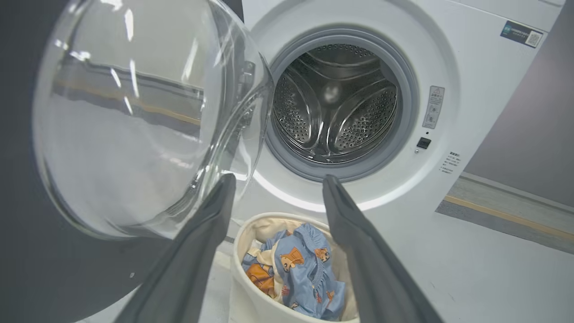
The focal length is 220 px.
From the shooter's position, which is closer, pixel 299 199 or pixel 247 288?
pixel 247 288

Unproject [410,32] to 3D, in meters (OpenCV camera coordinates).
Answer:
(0.227, -0.222, 0.390)

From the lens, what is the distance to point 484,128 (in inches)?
16.32

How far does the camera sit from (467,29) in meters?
0.36

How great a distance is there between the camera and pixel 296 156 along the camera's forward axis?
59.1 centimetres

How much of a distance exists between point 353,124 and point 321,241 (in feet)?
1.52

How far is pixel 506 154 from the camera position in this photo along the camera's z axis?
1.25 metres

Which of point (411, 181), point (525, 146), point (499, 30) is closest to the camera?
point (499, 30)

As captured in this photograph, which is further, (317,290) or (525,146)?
(525,146)

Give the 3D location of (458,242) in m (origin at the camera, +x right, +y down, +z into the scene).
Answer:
(0.768, 0.389, 0.952)

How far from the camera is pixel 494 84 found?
15.01 inches

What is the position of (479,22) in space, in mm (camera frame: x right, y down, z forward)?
(325, -223, 351)

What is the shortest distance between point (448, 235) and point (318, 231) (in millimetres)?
842

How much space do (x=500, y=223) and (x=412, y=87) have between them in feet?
4.05

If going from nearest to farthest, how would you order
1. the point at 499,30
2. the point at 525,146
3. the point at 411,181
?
the point at 499,30 → the point at 411,181 → the point at 525,146

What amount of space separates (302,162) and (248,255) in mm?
268

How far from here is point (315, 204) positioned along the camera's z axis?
1.944 ft

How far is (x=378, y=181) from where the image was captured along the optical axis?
0.53 meters

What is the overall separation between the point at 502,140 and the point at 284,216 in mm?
1445

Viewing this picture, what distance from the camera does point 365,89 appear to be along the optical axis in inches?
29.11

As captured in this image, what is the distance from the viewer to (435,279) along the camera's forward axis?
74.8 centimetres

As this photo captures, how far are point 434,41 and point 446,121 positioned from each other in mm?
157

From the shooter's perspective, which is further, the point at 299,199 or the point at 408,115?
the point at 299,199
